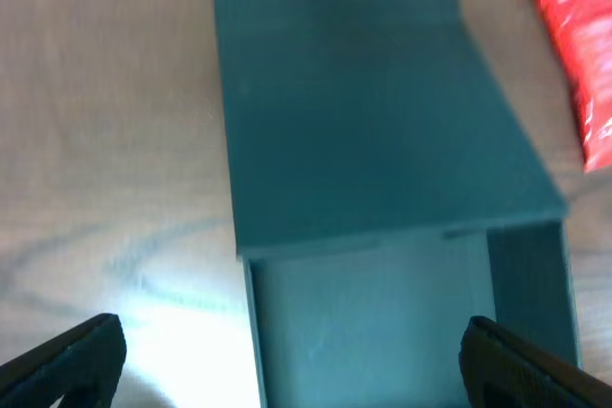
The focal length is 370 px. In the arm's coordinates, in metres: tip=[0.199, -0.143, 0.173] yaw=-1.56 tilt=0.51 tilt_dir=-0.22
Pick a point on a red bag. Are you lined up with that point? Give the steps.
Red bag: pixel (597, 27)
Where the gripper would land: (257, 258)
Offset right in the picture ≈ 0.260 m
Offset up in the picture ≈ 0.181 m
Picture right, in the arm's axes = (cos(yaw), sin(yaw)) = (cos(-1.56), sin(-1.56)) = (0.011, -1.000)
Picture up, in the arm's axes = (-sin(yaw), cos(yaw)) = (1.000, 0.011)
Move = offset right · picture right + offset up · picture up = 0.260 · (0.011, -1.000) + 0.181 · (1.000, 0.011) = (0.184, -0.258) m
New position = tip + move = (0.199, -0.143) + (0.184, -0.258) = (0.383, -0.401) m
Distance to move = √(0.184² + (-0.258)²) = 0.317 m
Lined up (within 0.02 m)? 0.317 ≥ 0.02, so no
